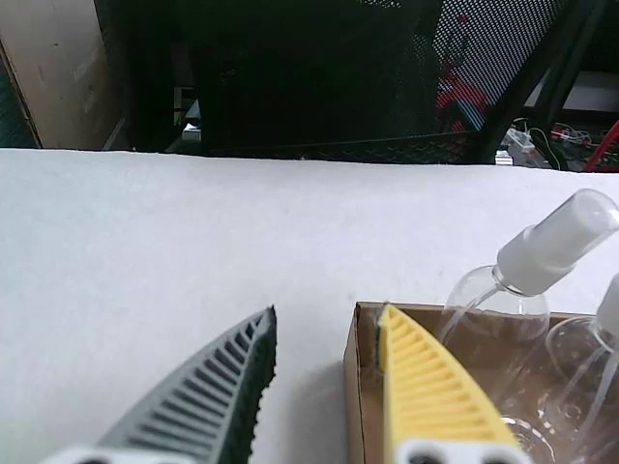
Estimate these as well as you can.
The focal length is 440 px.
**Would you say the spot at (269, 148) sits under 100 centimetres away from the camera? (yes/no)**
Yes

